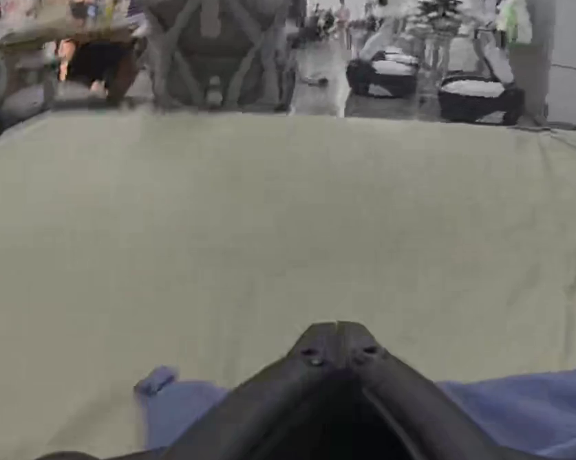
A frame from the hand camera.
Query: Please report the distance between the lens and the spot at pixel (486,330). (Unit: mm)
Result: Approx. 340 millimetres
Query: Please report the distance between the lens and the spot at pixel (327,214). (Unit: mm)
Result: Approx. 552 millimetres
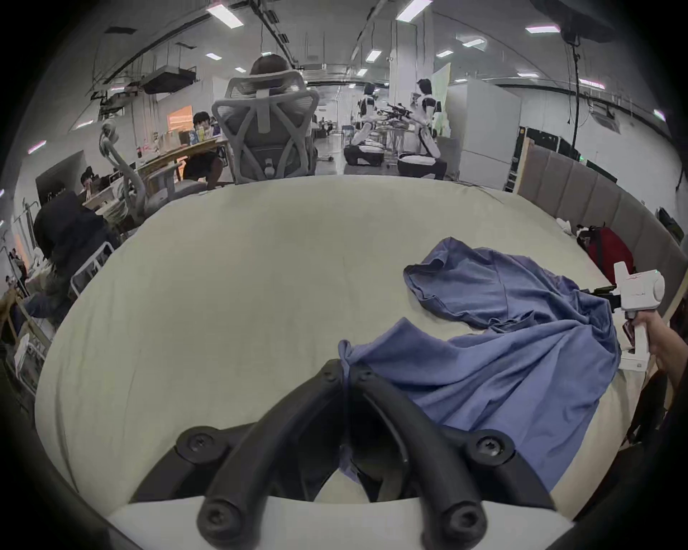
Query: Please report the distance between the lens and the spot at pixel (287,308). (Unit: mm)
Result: Approx. 271 millimetres
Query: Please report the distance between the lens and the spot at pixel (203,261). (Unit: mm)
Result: Approx. 357 millimetres
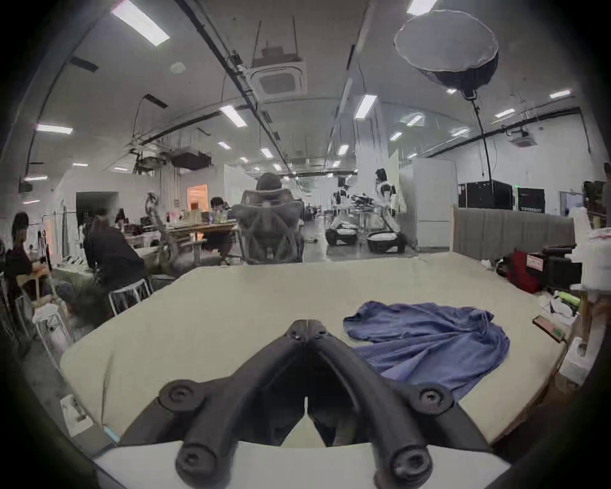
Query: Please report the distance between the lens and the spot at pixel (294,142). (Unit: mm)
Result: Approx. 7437 millimetres
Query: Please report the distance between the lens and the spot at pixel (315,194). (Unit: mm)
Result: Approx. 7621 millimetres
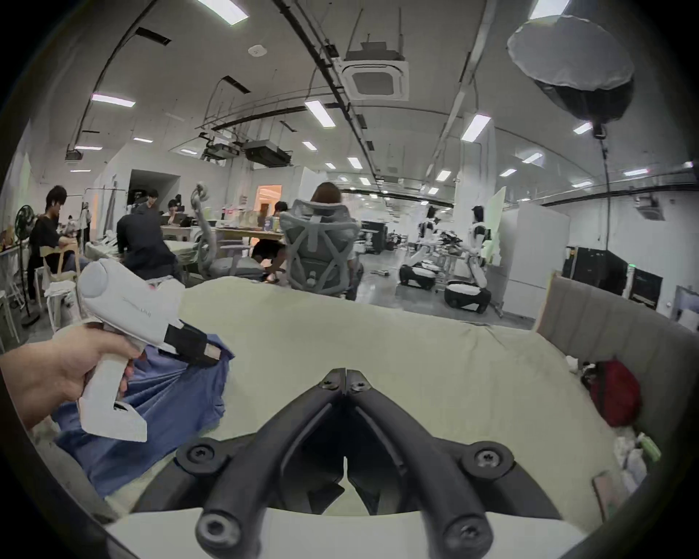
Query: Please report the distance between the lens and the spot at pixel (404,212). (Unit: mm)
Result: Approx. 7425 millimetres
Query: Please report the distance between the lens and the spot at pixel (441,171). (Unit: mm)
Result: Approx. 5772 millimetres
